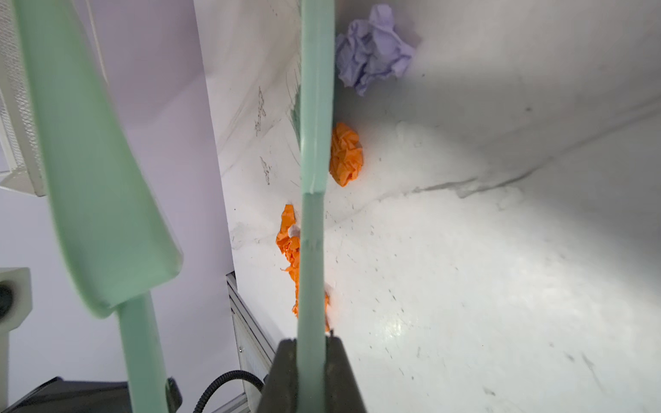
Can you tell how far point column 239, row 276 is from the camera in centimetres? Roughly is fine. Roughly 48 centimeters
Point column 278, row 173 or point column 200, row 208: which one is nearer the camera? Point column 278, row 173
Which of the two, point column 356, row 179 or point column 56, row 110, is further from the camera? Point column 356, row 179
Estimate how far point column 239, row 276 lies from point column 433, row 374 in the physical scene. Answer in centimetres. Roughly is fine. Roughly 37 centimeters
Point column 376, row 148 to point column 56, row 110, how far in centimetres? Roughly is fine. Roughly 14 centimeters
how far away is point column 433, row 374 from the camera in this shot
Answer in centimetres. Roughly is fine. Roughly 17 centimeters
camera to point column 376, row 148 distance pls
Answer in centimetres. Roughly is fine. Roughly 16 centimeters
